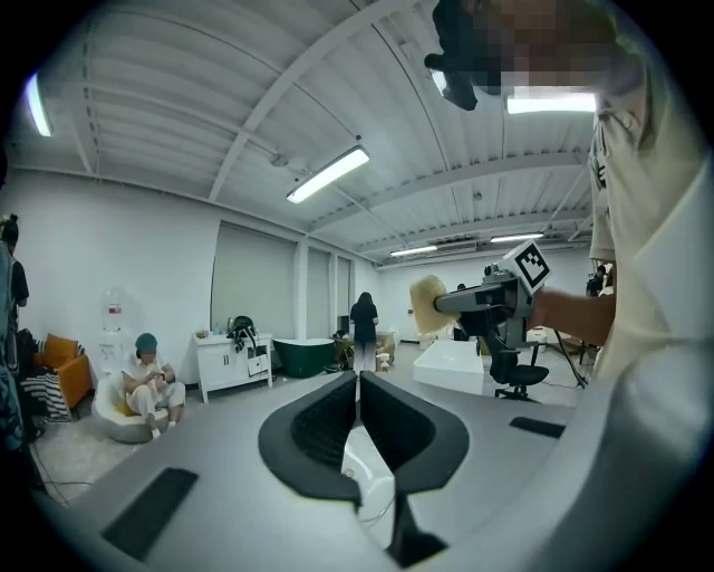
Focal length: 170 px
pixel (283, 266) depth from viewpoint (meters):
3.19
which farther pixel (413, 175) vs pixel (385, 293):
pixel (385, 293)
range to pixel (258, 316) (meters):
2.67
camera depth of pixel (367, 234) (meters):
3.87
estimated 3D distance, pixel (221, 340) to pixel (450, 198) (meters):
3.90
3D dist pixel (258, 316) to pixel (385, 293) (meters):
3.82
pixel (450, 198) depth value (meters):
2.35
